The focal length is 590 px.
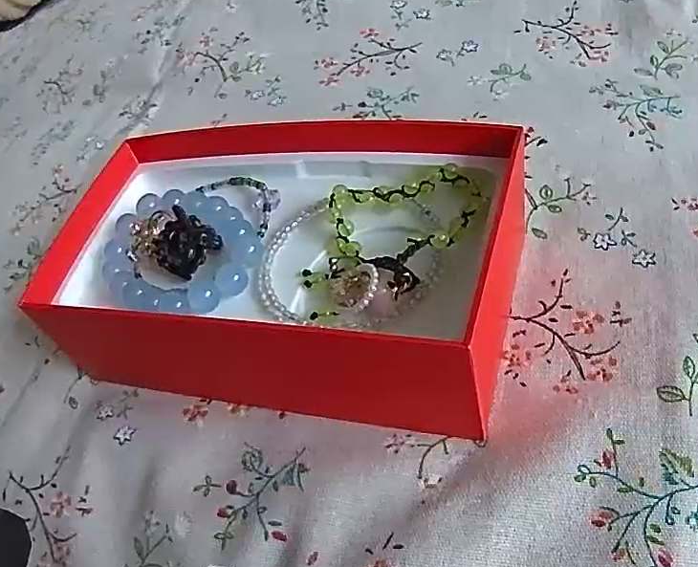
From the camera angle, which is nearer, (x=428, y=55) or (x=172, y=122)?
(x=428, y=55)

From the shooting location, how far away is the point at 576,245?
0.728 feet

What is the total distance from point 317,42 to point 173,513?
0.910ft

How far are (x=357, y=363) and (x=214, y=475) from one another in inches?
2.97

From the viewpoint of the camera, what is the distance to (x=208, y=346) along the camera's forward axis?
0.183 metres

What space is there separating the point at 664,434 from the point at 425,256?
9.5cm

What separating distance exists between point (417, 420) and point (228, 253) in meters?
0.091

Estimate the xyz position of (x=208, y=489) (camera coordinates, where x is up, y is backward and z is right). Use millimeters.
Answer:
(-69, -195, -52)

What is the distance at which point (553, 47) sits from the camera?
0.300 meters

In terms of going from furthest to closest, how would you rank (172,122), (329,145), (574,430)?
(172,122), (329,145), (574,430)

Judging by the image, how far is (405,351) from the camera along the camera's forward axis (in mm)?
150

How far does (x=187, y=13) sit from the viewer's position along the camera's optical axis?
0.400 meters

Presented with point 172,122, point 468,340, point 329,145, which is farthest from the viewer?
point 172,122

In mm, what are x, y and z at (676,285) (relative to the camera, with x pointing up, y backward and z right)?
(3, -195, 120)

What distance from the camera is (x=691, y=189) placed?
0.222m

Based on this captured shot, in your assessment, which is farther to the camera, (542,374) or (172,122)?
(172,122)

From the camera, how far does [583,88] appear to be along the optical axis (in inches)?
10.81

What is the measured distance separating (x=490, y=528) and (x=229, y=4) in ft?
1.255

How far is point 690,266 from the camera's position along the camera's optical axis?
199 mm

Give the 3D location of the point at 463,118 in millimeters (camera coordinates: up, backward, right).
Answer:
(81, -276, 51)

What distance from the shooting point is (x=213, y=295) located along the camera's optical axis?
20.2 cm

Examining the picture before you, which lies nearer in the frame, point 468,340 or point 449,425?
point 468,340

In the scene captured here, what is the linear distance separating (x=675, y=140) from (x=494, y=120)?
0.282ft
